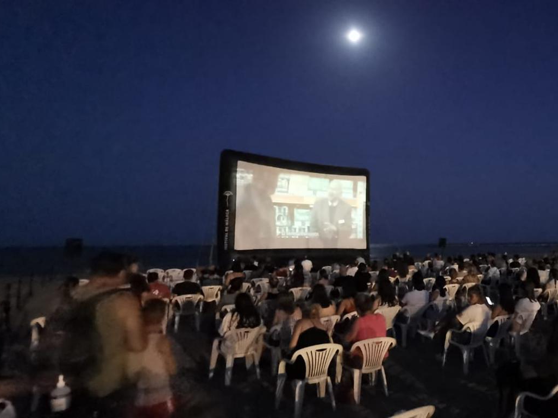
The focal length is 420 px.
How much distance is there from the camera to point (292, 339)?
392 centimetres

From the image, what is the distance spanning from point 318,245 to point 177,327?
7.30 m

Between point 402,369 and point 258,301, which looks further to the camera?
point 258,301

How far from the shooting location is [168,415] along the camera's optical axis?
8.02ft

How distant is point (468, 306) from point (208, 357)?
319 cm

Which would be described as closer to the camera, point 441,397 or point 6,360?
point 441,397

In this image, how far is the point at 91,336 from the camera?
225 cm

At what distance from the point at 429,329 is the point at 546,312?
327 cm

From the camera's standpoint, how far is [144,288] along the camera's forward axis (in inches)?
168

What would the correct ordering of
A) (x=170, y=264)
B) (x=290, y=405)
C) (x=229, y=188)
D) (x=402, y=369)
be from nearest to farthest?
1. (x=290, y=405)
2. (x=402, y=369)
3. (x=229, y=188)
4. (x=170, y=264)

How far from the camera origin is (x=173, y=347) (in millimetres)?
5788

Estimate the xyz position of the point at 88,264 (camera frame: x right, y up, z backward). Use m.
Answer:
(-1.23, -0.36, -2.79)

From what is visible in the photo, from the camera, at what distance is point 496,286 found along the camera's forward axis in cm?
987

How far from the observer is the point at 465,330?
4.69m

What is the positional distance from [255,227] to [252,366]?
7.12 meters

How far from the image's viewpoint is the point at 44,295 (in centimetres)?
969

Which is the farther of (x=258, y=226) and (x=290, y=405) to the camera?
(x=258, y=226)

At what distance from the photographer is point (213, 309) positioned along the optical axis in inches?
310

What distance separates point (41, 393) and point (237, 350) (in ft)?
6.17

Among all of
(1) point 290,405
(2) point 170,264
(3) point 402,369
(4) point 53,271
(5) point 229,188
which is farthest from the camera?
(2) point 170,264

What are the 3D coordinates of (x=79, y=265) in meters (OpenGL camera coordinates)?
(-13.76, -3.88, -29.85)

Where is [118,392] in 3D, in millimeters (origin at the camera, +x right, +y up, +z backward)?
(-874, -1006, -2356)

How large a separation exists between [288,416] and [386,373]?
1.57 meters
